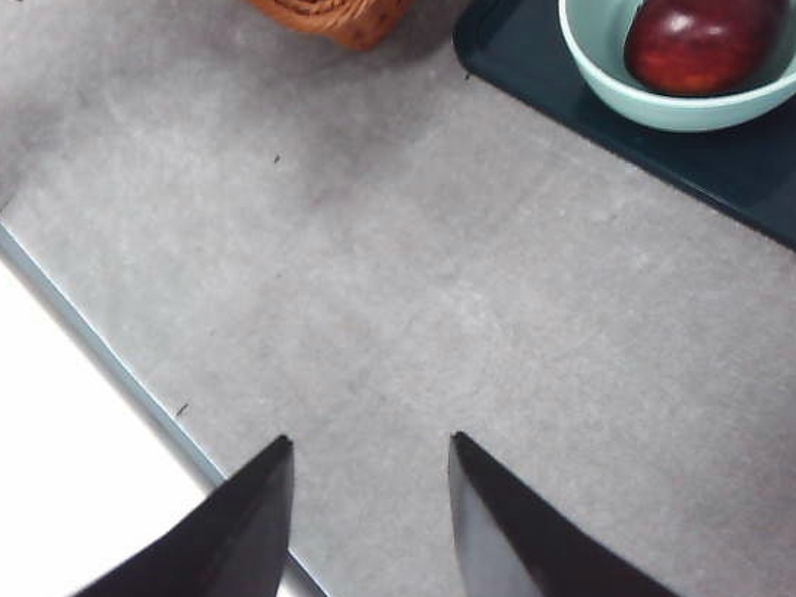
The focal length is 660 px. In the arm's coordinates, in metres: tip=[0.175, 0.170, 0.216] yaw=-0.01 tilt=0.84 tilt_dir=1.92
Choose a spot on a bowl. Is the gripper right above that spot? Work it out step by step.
Bowl: pixel (605, 53)
Where the gripper would land: (527, 529)
Offset right in the picture ≈ 0.061 m
Offset up in the picture ≈ 0.220 m
Picture right, in the arm's axes = (cos(yaw), sin(yaw)) = (cos(-0.01), sin(-0.01)) = (1.000, -0.010)
Picture up, in the arm's axes = (-sin(yaw), cos(yaw)) = (0.010, 1.000)
Move = offset right × picture right + offset up × picture up = 0.061 × (1.000, -0.010) + 0.220 × (0.010, 1.000) = (0.063, 0.219) m
Goal = tip + move = (0.175, 0.170) + (0.063, 0.219) = (0.238, 0.389) m
Distance to move = √(0.063² + 0.219²) = 0.228 m
Lined up (within 0.02 m)? 0.228 ≥ 0.02, so no
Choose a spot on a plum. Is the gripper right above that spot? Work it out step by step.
Plum: pixel (706, 21)
Where the gripper would land: (527, 529)
Offset right in the picture ≈ 0.099 m
Offset up in the picture ≈ 0.196 m
Picture right, in the arm's axes = (cos(yaw), sin(yaw)) = (cos(-0.01), sin(-0.01)) = (1.000, -0.010)
Picture up, in the arm's axes = (-sin(yaw), cos(yaw)) = (0.010, 1.000)
Move = offset right × picture right + offset up × picture up = 0.099 × (1.000, -0.010) + 0.196 × (0.010, 1.000) = (0.101, 0.195) m
Goal = tip + move = (0.175, 0.170) + (0.101, 0.195) = (0.276, 0.365) m
Distance to move = √(0.101² + 0.195²) = 0.220 m
Lined up (within 0.02 m)? 0.220 ≥ 0.02, so no
